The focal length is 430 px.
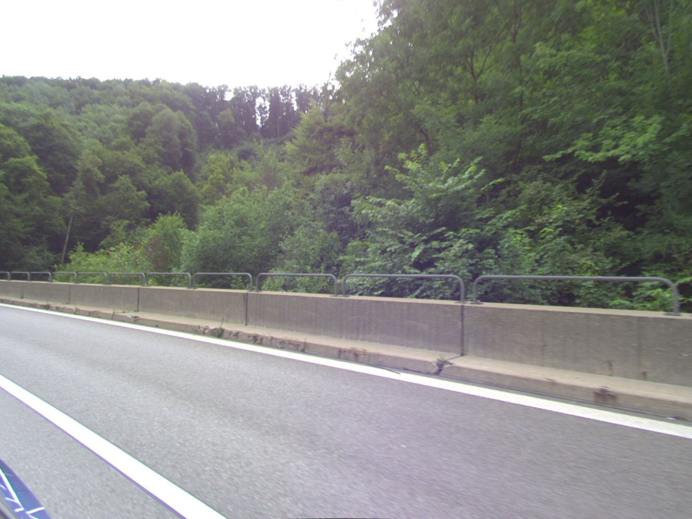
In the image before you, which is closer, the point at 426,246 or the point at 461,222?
the point at 426,246

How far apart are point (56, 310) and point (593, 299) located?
16208 millimetres

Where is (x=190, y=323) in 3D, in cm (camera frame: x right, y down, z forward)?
(-369, 148, 1024)

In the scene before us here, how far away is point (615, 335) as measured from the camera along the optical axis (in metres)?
4.88

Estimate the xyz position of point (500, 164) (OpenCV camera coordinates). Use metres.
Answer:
(5.65, -3.38, 15.81)

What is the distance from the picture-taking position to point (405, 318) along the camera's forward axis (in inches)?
264

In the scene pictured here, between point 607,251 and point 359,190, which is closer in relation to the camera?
point 607,251

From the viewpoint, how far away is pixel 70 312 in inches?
536

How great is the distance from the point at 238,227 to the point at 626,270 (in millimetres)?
26106

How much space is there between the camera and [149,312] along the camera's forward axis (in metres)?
11.9

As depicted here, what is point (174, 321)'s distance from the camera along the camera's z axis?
10.5 metres

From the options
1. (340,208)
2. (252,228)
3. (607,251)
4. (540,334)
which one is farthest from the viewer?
(252,228)

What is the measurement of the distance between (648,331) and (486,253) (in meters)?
7.45

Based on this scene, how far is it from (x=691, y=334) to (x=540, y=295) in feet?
17.3

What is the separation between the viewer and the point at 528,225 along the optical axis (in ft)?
43.6

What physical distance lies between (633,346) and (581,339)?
51 cm

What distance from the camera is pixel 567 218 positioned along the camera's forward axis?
456 inches

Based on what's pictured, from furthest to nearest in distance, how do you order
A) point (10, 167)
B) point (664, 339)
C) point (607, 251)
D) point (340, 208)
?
1. point (10, 167)
2. point (340, 208)
3. point (607, 251)
4. point (664, 339)

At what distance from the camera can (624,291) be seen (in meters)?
12.3

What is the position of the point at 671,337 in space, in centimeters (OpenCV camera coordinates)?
(339, 79, 453)

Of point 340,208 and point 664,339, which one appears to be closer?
point 664,339

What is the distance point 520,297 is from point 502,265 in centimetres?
132

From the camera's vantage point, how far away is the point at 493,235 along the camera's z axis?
460 inches
